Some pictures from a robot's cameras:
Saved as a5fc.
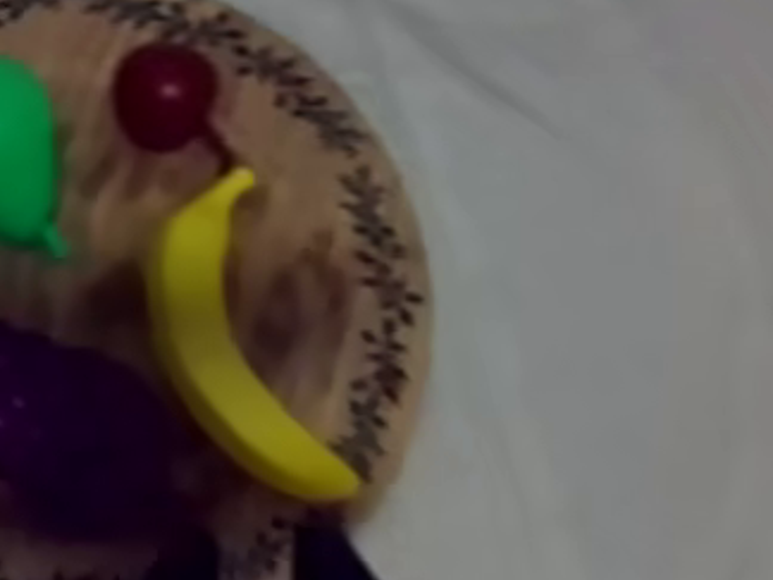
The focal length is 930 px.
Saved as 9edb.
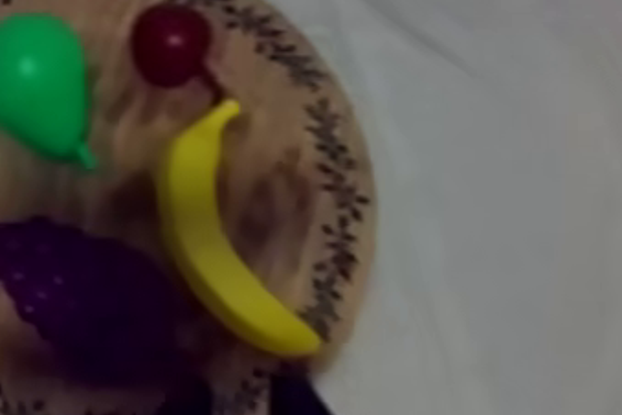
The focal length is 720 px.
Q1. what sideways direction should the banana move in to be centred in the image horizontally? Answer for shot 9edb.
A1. right

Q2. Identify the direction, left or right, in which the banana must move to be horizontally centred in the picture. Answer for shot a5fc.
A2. right

